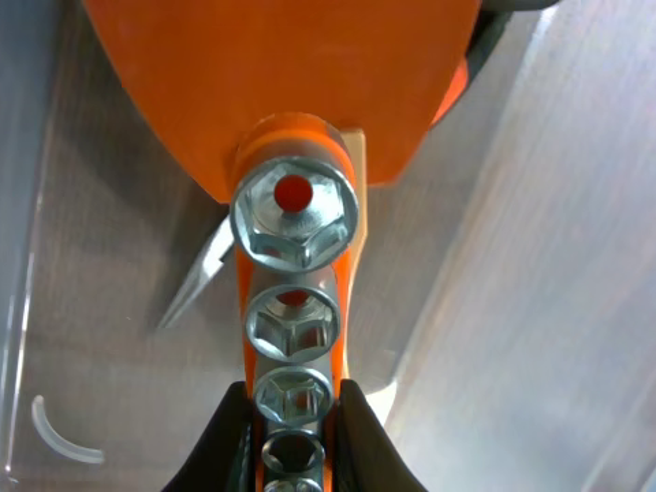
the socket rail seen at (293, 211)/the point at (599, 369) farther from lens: The point at (599, 369).
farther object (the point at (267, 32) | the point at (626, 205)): The point at (626, 205).
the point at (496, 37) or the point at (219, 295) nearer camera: The point at (496, 37).
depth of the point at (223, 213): 15.6 cm.
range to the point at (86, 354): 15.7 cm.
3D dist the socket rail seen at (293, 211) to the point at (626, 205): 22.3 cm.
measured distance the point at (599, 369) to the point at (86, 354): 26.9 cm.
